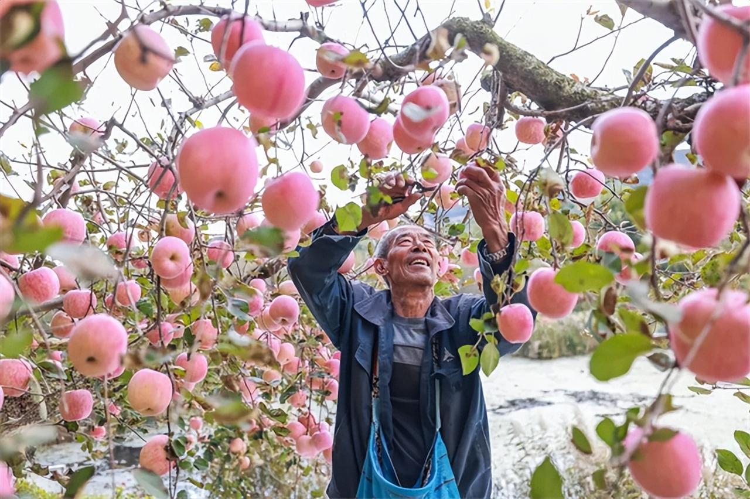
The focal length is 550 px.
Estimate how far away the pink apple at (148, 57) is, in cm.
43.2
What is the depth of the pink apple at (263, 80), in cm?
39.7
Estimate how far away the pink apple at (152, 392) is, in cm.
65.5
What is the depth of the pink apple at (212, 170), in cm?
38.3
